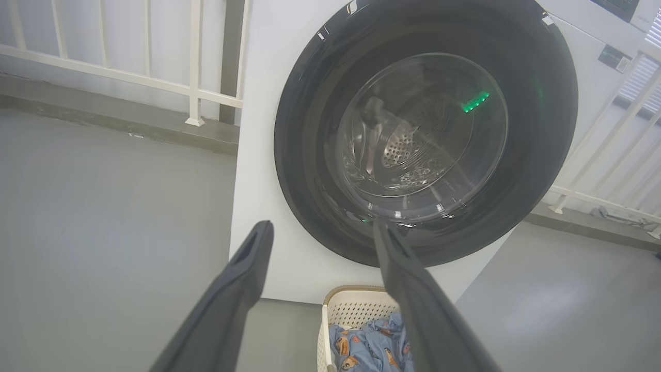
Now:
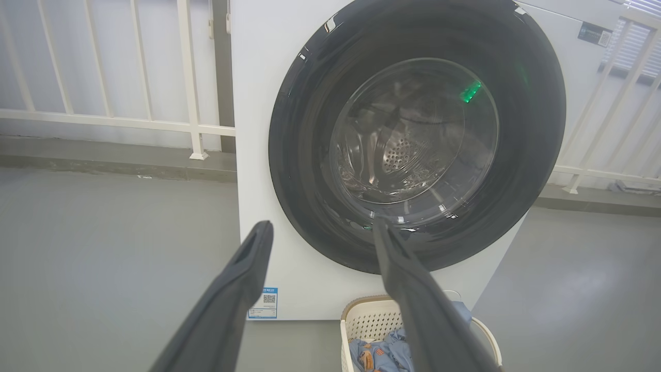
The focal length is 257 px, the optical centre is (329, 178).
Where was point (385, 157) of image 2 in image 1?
[386, 150]
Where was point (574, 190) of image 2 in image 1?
[559, 210]
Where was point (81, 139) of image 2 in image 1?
[73, 87]
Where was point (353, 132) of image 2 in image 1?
[359, 120]
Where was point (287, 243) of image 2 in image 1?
[282, 224]
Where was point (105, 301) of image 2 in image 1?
[82, 256]
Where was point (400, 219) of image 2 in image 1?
[398, 214]
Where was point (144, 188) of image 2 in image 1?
[134, 147]
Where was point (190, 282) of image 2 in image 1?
[173, 248]
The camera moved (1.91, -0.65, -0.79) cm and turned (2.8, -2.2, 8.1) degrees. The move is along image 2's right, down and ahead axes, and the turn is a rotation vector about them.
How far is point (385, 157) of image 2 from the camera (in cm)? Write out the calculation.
Match in image 1: (386, 150)
Lens distortion: small
Without the rotation = (386, 150) rotated by (-2.8, 2.2, -8.1) degrees = (392, 154)
Parallax in x = 392 − 385 = 7 px, too small to triangulate
Depth ≈ 45.5 cm
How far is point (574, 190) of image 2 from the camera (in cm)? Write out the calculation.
Match in image 1: (559, 210)
Lens distortion: too large to triangulate
Depth ≈ 131.9 cm
